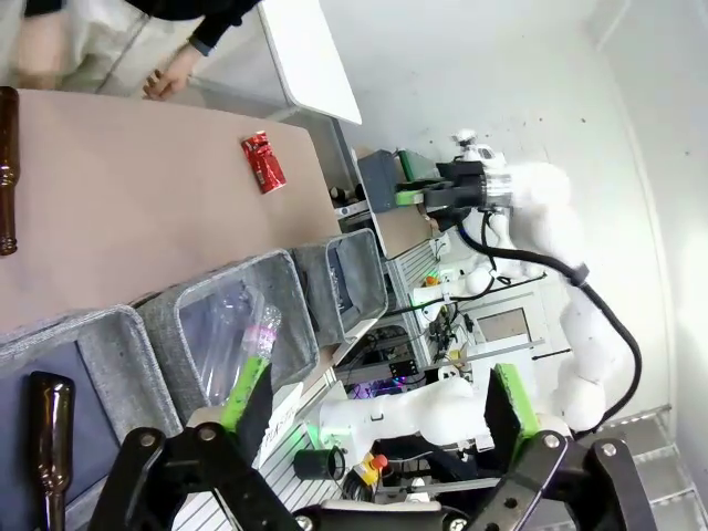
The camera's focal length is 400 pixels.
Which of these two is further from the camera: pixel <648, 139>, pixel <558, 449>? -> Pixel <648, 139>.
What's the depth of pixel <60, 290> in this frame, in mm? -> Roughly 386 mm.
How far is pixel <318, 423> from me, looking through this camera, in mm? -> Roughly 1013 mm.
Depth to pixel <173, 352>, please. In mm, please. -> Roughly 440 mm.
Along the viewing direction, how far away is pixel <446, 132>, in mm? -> Roughly 3545 mm.
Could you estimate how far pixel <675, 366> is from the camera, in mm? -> Roughly 2948 mm.
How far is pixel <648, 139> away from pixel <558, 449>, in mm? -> Roughly 3615 mm.
